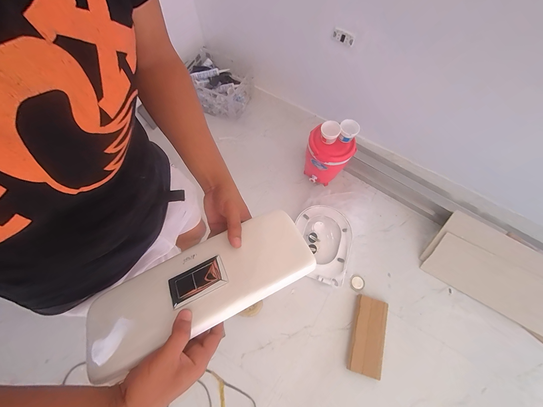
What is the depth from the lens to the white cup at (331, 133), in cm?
115.3
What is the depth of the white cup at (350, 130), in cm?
116.0
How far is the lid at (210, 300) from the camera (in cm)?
35.0
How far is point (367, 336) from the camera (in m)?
1.127
